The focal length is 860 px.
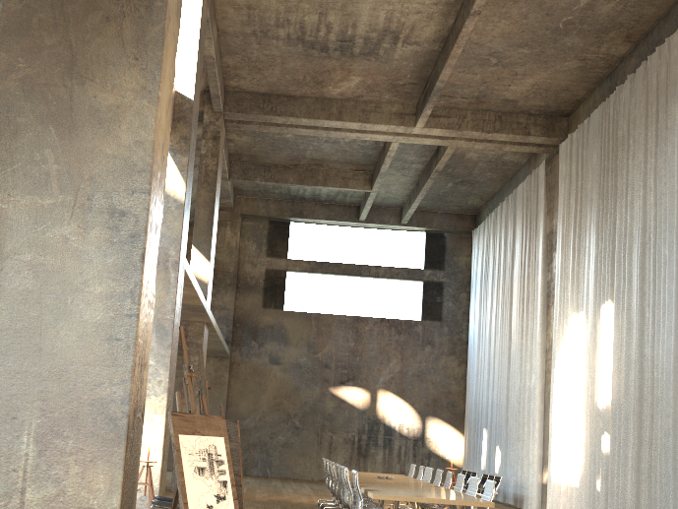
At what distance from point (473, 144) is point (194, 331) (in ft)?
27.0

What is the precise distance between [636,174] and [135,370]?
515 inches

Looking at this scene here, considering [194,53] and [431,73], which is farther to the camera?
[431,73]

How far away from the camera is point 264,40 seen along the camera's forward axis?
18.0 metres

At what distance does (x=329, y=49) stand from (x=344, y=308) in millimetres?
40368

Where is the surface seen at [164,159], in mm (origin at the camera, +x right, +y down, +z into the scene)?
(-1215, -655, 6039)

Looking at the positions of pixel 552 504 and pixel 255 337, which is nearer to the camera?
pixel 552 504

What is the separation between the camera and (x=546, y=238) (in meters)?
21.6

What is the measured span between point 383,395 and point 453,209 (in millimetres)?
6677

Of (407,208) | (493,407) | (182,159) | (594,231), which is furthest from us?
(407,208)

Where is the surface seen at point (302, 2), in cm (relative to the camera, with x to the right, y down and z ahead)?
(-69, -462, 1639)

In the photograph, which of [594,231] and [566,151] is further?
[566,151]

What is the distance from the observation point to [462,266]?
3000 centimetres

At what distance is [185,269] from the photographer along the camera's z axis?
43.5 feet

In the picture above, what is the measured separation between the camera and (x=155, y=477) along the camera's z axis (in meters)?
11.7

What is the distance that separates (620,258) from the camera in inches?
656

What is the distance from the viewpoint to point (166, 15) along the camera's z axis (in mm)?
5756

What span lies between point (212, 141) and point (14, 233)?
15195mm

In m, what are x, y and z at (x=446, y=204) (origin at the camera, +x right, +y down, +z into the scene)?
(3.52, -1.62, 29.04)

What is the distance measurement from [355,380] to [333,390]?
2.73 ft

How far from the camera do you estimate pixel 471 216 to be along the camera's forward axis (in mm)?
30058

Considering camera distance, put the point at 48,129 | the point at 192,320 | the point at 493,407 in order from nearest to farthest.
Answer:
the point at 48,129 < the point at 192,320 < the point at 493,407

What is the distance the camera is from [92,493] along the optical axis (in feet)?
16.7
